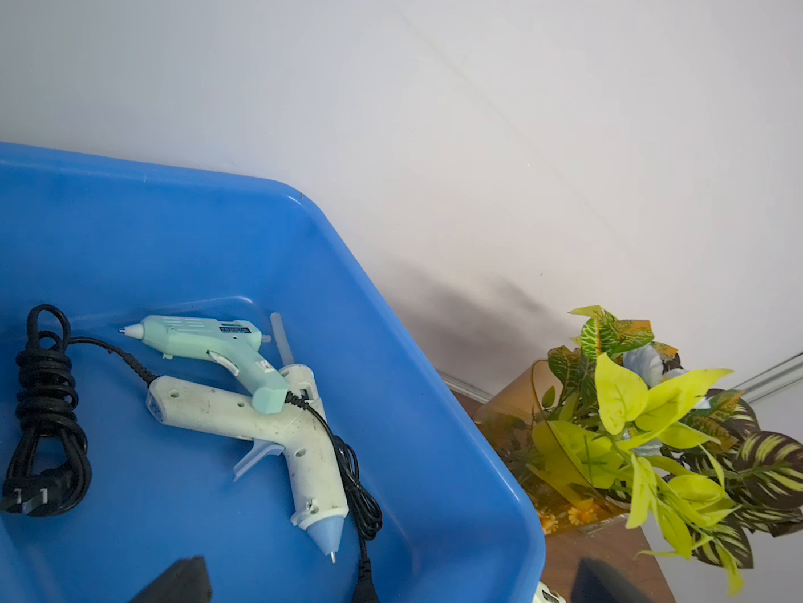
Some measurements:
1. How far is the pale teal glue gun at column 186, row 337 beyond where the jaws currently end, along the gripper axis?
23.0 cm
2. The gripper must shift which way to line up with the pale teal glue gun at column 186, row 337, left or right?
left
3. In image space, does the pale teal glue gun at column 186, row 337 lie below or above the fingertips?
above
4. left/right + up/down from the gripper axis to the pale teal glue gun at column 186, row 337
left by 16.6 cm, down by 5.1 cm
